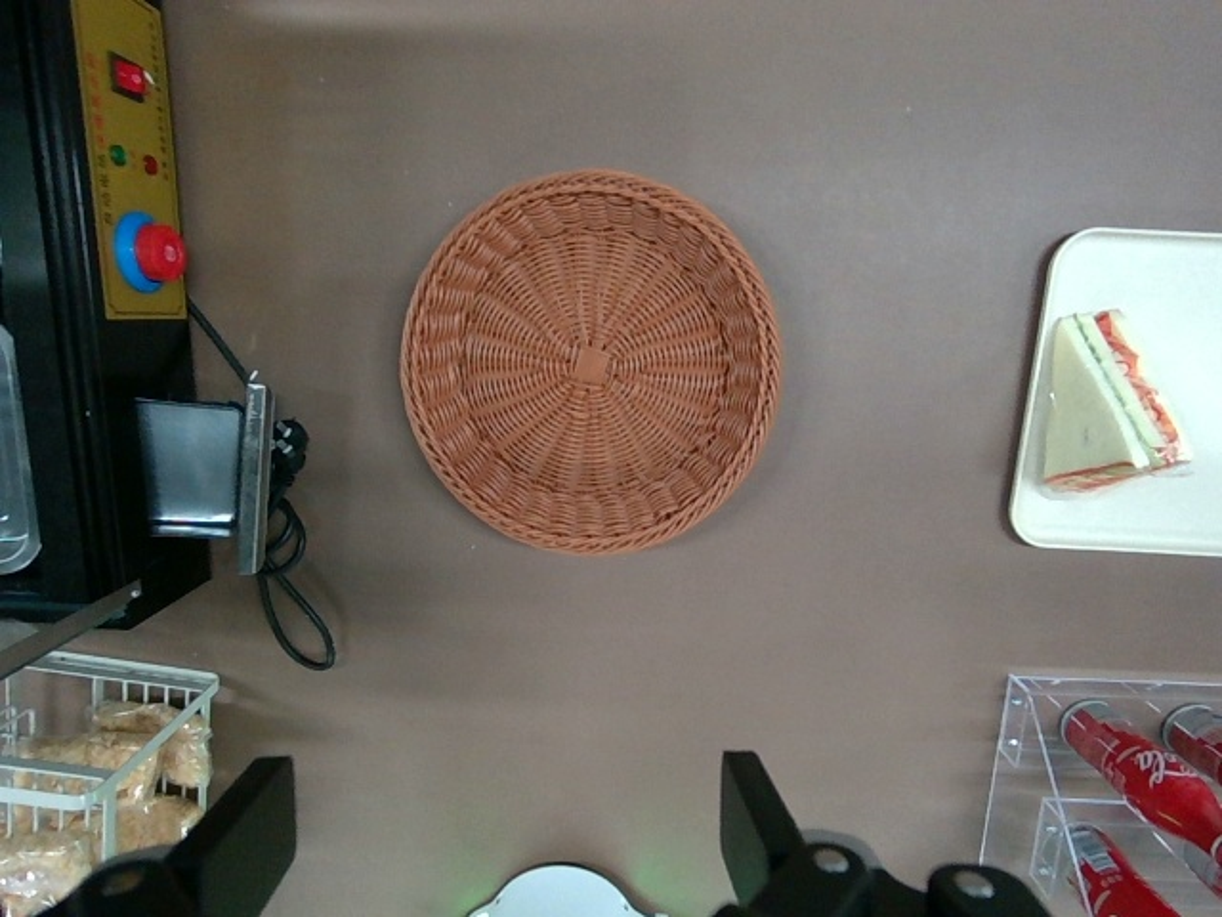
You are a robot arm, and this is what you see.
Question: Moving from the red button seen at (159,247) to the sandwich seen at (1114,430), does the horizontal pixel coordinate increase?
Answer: yes

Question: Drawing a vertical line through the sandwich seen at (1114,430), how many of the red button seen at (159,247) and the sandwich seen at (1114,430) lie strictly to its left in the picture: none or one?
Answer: one

